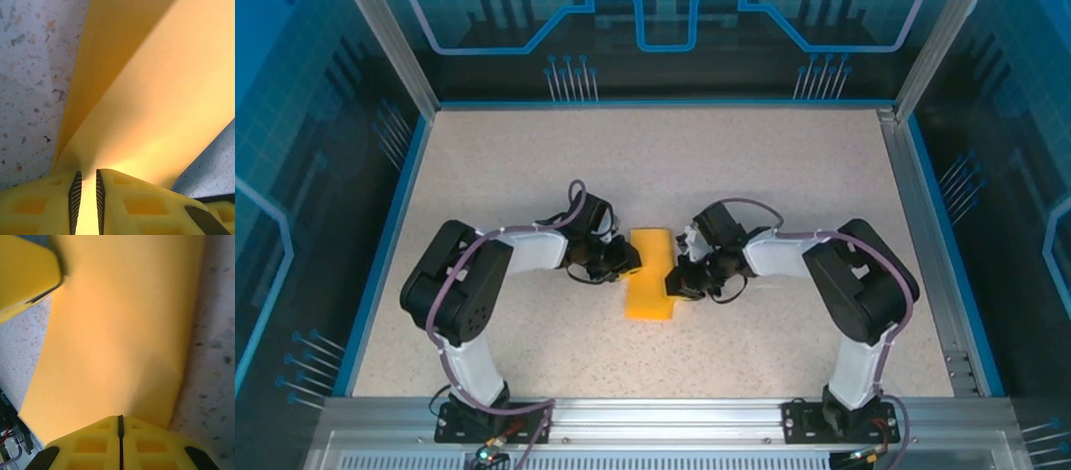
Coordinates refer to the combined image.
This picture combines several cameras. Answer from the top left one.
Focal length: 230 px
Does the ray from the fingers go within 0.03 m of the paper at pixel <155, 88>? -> nope
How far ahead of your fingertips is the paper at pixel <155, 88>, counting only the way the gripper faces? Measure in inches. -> That'd be 0.8 in.
